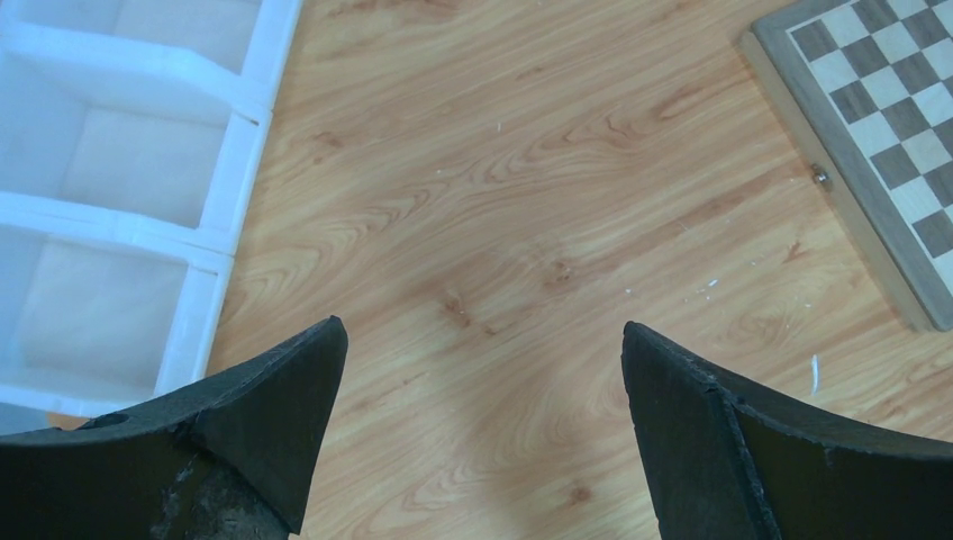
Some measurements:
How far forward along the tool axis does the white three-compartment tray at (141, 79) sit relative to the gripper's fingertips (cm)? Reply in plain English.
25.3 centimeters more.
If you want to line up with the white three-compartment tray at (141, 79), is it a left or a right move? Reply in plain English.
Confirmed: left.
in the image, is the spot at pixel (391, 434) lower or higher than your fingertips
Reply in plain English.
In the image, the spot at pixel (391, 434) appears lower than the fingertips.
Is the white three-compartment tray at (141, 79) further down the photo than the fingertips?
No.
